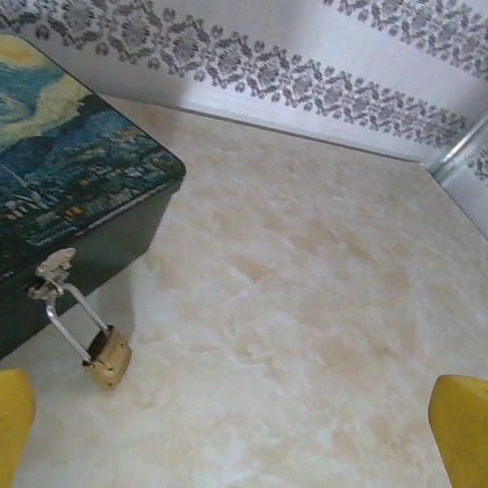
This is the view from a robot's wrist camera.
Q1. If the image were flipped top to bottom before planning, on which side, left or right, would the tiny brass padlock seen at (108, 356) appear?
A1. Left.

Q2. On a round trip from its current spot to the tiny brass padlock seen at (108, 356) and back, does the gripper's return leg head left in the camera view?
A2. No.

